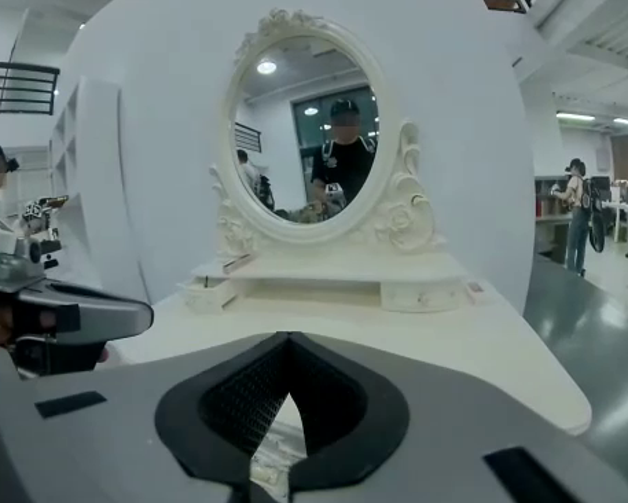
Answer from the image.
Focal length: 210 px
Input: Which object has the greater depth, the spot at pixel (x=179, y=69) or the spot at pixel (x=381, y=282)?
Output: The spot at pixel (x=179, y=69), it's more distant.
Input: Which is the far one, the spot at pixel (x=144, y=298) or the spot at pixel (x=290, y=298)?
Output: The spot at pixel (x=144, y=298) is farther.
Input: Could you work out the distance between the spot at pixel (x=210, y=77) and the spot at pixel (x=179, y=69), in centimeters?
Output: Around 22.6 cm.
